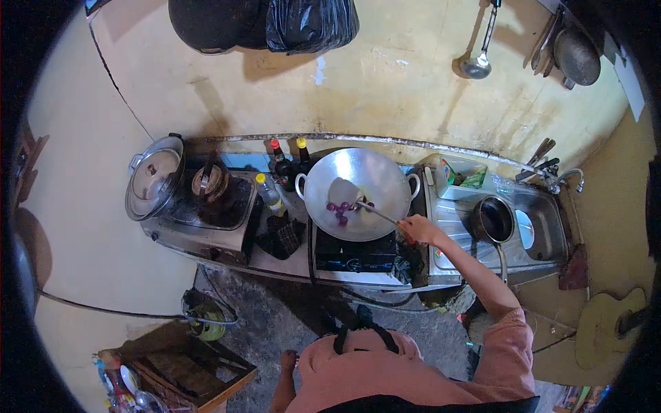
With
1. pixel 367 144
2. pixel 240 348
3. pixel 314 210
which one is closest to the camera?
pixel 314 210

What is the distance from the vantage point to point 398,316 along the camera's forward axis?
1186 millimetres

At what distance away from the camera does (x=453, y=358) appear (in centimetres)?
108.0

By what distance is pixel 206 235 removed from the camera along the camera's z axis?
0.71 m

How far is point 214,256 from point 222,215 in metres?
0.17

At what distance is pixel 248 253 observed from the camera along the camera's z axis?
2.510 feet

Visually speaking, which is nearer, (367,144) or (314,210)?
(314,210)

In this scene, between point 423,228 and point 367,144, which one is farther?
point 367,144

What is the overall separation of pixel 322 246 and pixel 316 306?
27.05 inches

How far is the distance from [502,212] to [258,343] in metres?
1.46

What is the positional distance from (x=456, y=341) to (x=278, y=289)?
130.9 cm

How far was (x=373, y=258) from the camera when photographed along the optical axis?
70.7 centimetres

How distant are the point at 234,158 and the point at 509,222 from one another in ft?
3.92

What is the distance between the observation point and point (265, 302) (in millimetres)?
1179

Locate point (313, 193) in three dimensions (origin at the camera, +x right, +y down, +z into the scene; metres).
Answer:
(-0.081, -0.043, 0.671)

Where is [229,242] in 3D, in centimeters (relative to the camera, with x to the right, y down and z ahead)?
(-40.8, 13.1, 71.0)

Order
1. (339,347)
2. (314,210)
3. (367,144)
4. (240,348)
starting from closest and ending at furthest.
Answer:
(339,347) < (314,210) < (367,144) < (240,348)

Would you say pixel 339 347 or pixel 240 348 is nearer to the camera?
pixel 339 347

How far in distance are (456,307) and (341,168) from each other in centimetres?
93.1

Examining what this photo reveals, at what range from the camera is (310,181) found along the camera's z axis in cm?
67.6

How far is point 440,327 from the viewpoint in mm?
1171

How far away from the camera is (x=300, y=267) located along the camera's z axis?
768 millimetres

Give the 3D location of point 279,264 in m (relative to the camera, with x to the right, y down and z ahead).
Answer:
(-0.229, 0.214, 0.764)
